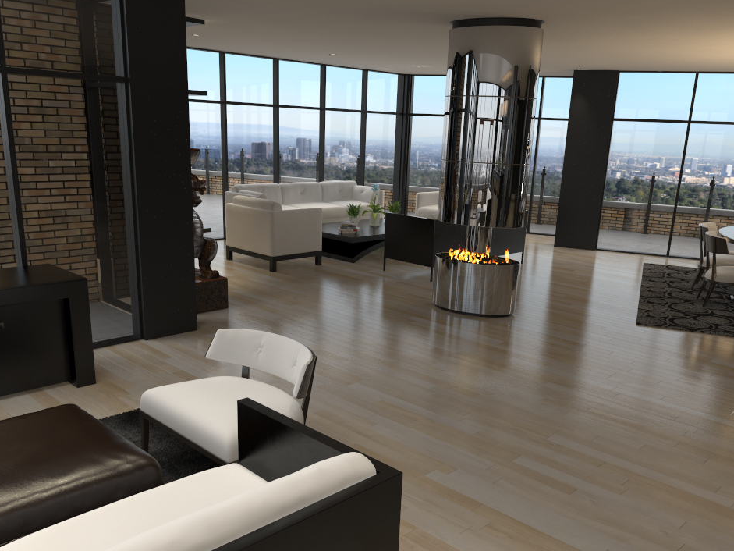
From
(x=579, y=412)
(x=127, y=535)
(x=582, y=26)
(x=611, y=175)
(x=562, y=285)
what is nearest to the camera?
(x=127, y=535)

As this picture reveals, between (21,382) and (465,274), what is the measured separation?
159 inches

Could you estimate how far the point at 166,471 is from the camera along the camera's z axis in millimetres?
3513

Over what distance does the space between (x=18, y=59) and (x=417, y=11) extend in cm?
319

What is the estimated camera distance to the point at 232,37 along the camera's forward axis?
8.61 meters

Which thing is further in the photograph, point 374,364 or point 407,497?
point 374,364

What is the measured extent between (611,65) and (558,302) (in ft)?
13.9

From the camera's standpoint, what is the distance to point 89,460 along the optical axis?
2671 mm

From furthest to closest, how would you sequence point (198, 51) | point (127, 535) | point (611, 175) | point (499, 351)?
point (611, 175), point (198, 51), point (499, 351), point (127, 535)

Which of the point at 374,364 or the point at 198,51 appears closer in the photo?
the point at 374,364

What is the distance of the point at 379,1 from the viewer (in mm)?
5755

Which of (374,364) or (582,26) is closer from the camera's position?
(374,364)

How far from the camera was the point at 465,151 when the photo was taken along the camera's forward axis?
6.61 m

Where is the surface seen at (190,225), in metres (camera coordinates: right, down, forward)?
(-1.47, -0.41, 5.84)

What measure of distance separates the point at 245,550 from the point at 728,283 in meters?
7.06

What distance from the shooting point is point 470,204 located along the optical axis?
21.8 feet

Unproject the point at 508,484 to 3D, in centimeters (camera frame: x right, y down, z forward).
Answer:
(75, 109, 352)

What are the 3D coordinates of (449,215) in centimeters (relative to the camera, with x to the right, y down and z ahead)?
(81, -59, 682)

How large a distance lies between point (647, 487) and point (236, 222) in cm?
653

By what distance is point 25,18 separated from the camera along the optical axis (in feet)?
15.8

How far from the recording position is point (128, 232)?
5.57 m

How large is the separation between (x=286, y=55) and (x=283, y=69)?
61 centimetres

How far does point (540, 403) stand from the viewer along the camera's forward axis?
183 inches
